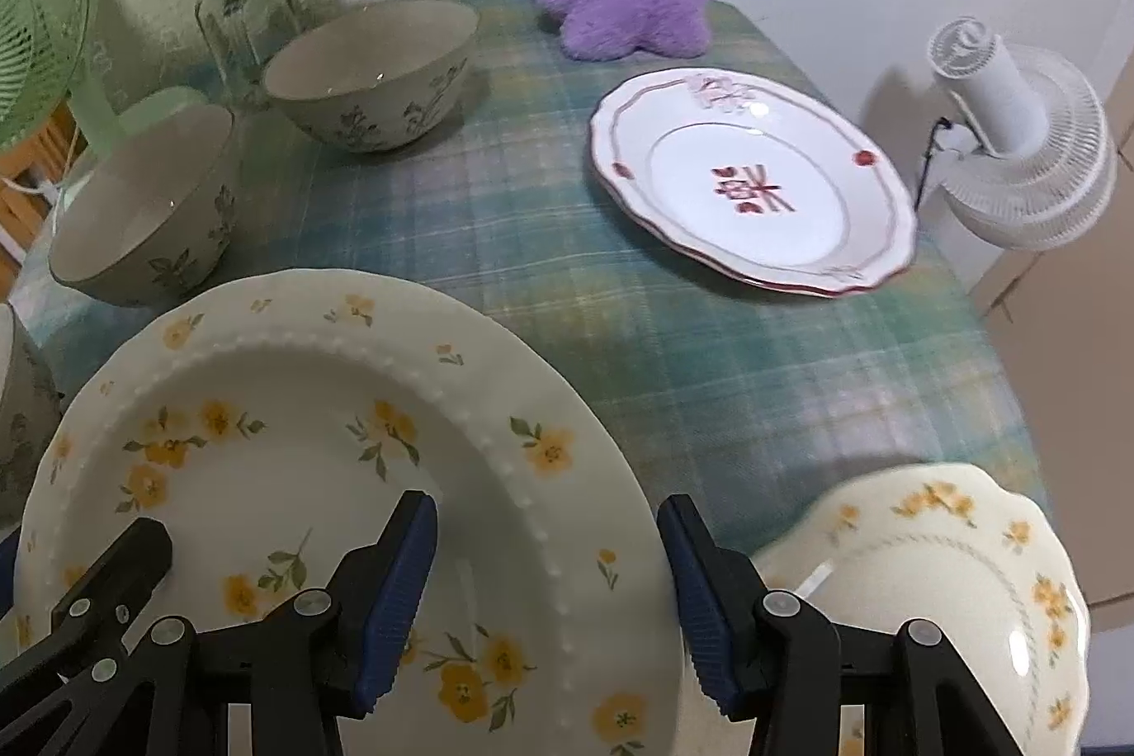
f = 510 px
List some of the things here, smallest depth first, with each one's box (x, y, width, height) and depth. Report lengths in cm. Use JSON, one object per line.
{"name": "white floral bowl", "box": [49, 104, 192, 202], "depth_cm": 21.9}
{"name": "white plate with red rim", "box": [591, 68, 325, 228], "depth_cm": 24.7}
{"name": "white floral bowl", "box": [263, 0, 216, 152], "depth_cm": 26.4}

